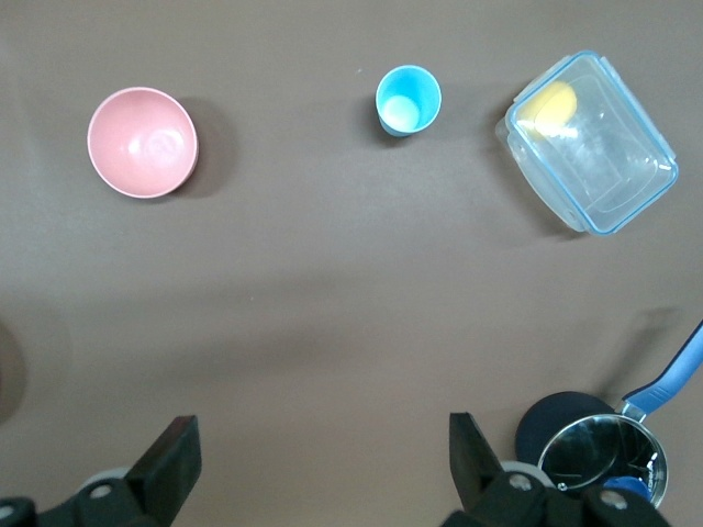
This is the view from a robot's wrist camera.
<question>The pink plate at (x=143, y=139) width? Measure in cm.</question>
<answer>13.2cm</answer>
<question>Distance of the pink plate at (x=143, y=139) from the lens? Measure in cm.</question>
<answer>57.2cm</answer>
